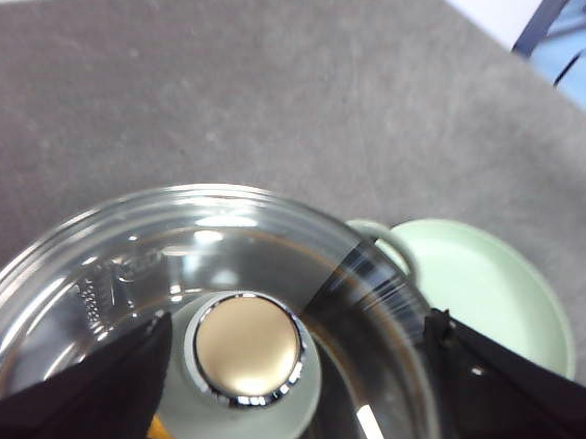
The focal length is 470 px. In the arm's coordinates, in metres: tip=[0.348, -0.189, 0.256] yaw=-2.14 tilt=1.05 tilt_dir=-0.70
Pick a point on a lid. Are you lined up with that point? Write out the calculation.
Lid: at (300, 367)
Going straight down, the gripper lands at: (269, 394)
Gap right in the image ≈ 0.012 m
Gap up in the image ≈ 0.011 m
Image right, in the arm's axes = (cos(yaw), sin(yaw)) = (cos(-2.14), sin(-2.14)) = (-0.539, -0.842)
Image up, in the arm's axes = (-sin(yaw), cos(yaw)) = (0.842, -0.539)
Move = gap right × image right + gap up × image up = 0.012 × (-0.539, -0.842) + 0.011 × (0.842, -0.539) = (0.003, -0.016) m
Goal = tip + move = (0.348, -0.189) + (0.003, -0.016) = (0.351, -0.205) m
Length of the move = √(0.003² + (-0.016)²) = 0.016 m
Lined up (within 0.02 m)? 0.016 < 0.02, so yes
